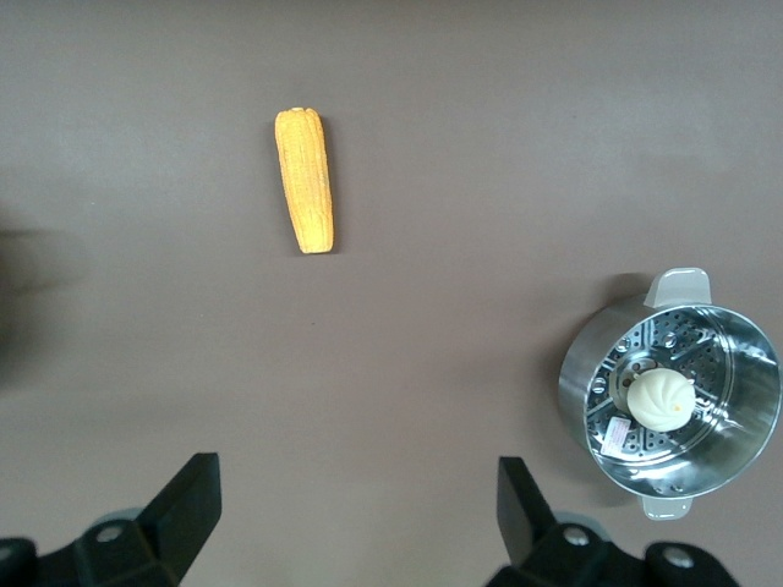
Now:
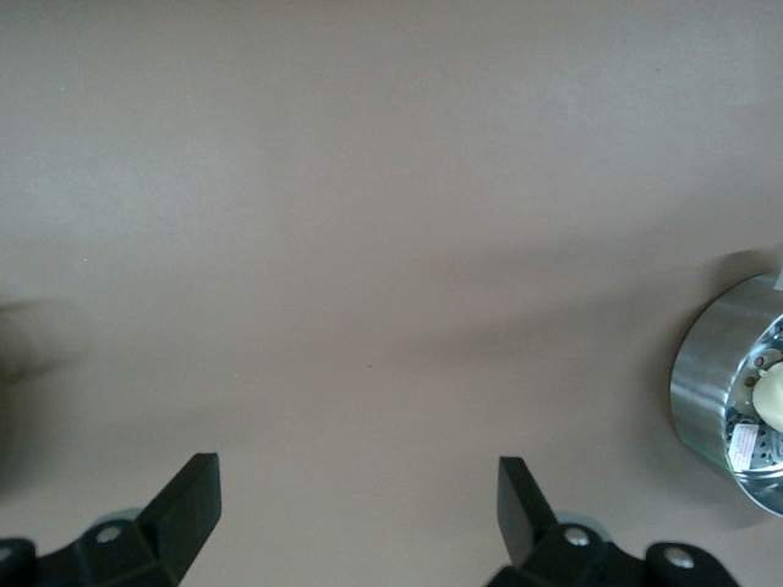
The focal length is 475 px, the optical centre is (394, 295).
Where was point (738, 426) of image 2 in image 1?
[613, 419]
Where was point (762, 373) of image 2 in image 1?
[636, 376]
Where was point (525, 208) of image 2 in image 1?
[454, 212]
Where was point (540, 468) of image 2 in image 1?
[444, 431]
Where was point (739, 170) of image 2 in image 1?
[633, 206]
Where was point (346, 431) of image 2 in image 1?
[286, 375]
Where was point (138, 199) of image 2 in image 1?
[143, 161]
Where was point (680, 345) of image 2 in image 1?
[572, 344]
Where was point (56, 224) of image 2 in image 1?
[74, 171]
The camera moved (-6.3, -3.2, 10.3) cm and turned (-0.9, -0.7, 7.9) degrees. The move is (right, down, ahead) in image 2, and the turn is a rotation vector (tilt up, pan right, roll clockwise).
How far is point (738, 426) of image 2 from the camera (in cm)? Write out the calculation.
Match in image 1: (613, 419)
Lens distortion: small
With the camera's turn undone = (613, 419) rotated by (0.9, 0.7, -7.9) degrees = (634, 380)
Disparity in x = 634 − 738 = -104 px
Pixels from centre = 634 − 394 = 240 px
Depth = (focal length × move right − pixels from centre × move ahead) ÷ disparity = (475 × (-6.3) − 240 × 10.3) ÷ (-104) = (-2992.5 − 2472) ÷ (-104) = -5464.5 ÷ (-104) = 52.5 cm
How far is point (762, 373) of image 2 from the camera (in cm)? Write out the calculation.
Match in image 1: (636, 376)
Lens distortion: small
With the camera's turn undone = (636, 376) rotated by (0.9, 0.7, -7.9) degrees = (651, 334)
Disparity in x = 651 − 762 = -111 px
Pixels from centre = 651 − 394 = 257 px
Depth = (focal length × move right − pixels from centre × move ahead) ÷ disparity = (475 × (-6.3) − 257 × 10.3) ÷ (-111) = (-2992.5 − 2647.1) ÷ (-111) = -5639.6 ÷ (-111) = 50.8 cm
